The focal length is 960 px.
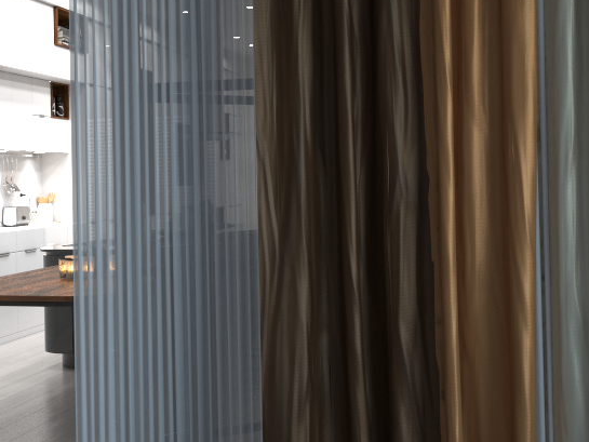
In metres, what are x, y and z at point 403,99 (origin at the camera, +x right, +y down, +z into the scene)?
(0.25, -0.28, 2.19)

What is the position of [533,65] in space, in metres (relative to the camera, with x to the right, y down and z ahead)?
(0.52, -0.34, 2.11)

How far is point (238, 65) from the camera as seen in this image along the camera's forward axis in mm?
2328

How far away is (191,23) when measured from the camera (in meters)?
2.34

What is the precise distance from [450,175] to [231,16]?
2.18ft

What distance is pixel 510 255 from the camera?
6.97ft

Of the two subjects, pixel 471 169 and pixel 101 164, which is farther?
pixel 101 164

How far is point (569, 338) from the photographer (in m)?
2.15

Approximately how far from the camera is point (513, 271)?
212 centimetres

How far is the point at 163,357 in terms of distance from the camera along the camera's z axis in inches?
95.2

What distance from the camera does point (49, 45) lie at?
893 cm

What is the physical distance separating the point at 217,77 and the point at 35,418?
376cm

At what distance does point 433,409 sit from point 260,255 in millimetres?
520

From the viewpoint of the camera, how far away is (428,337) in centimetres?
221

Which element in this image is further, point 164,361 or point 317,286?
point 164,361

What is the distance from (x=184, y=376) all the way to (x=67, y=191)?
7770 mm

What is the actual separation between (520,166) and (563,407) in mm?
536

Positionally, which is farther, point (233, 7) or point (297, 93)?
point (233, 7)

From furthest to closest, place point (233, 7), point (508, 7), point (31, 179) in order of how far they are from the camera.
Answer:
point (31, 179), point (233, 7), point (508, 7)

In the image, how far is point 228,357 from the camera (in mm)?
2358

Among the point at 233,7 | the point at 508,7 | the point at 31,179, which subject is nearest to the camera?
the point at 508,7

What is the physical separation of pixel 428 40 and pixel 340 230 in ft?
1.58

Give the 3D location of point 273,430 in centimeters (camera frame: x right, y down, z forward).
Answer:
(-5, 46, 217)
